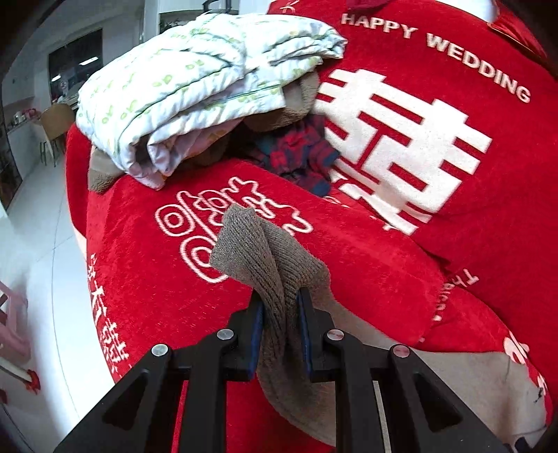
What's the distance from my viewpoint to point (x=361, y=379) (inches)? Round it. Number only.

2

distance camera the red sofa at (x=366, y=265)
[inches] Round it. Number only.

11

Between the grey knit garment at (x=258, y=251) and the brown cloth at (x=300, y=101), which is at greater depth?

brown cloth

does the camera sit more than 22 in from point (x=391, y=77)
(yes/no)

No.

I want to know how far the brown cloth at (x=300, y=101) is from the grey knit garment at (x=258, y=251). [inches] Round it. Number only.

14

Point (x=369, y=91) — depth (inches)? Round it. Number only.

13

